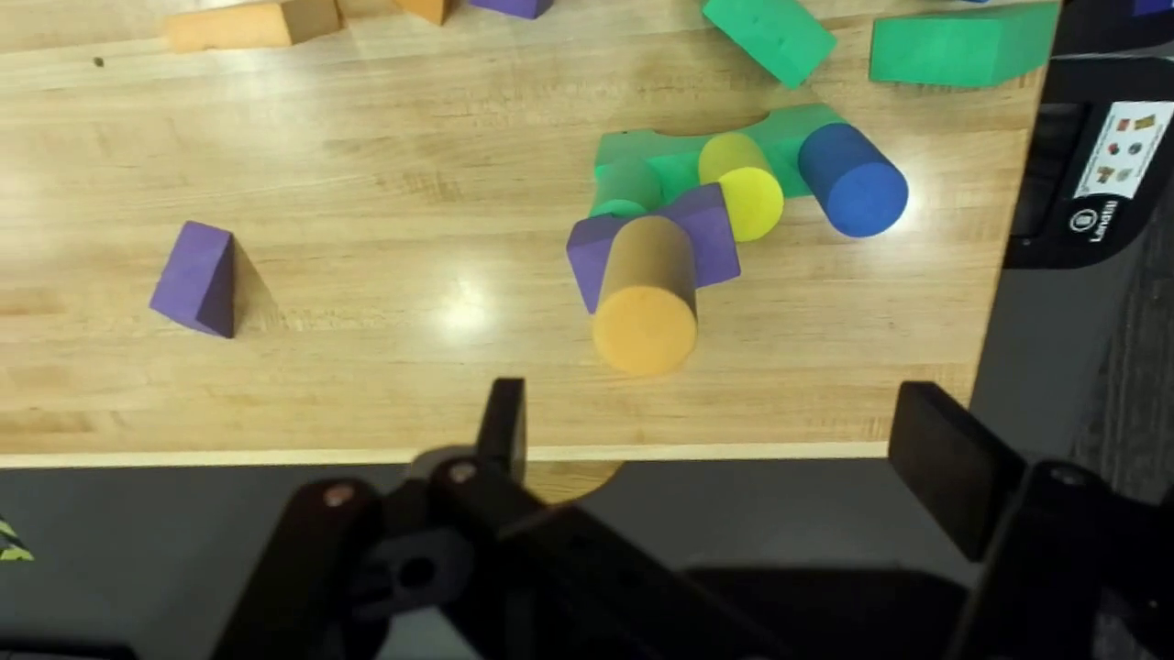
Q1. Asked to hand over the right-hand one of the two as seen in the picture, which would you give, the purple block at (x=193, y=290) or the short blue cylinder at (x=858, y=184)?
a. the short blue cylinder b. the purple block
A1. a

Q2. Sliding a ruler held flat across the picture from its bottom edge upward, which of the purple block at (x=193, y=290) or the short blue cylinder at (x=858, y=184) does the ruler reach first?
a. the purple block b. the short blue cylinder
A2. a

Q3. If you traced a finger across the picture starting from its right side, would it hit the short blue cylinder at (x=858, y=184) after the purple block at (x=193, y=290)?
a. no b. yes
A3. a

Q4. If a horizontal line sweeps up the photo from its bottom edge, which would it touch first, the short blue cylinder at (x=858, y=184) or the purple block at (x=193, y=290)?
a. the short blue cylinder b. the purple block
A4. b

